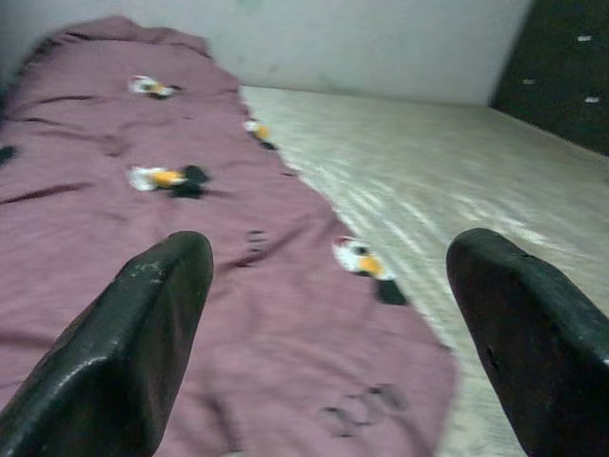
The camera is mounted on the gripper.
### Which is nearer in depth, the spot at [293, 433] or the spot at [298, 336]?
spot at [293, 433]

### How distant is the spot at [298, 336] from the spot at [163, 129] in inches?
22.7

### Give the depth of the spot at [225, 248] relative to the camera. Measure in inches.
18.6

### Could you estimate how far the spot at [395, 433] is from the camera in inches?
10.3

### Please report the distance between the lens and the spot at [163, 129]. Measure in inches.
29.6

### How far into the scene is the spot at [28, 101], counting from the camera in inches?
30.4

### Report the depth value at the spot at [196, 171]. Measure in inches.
25.2

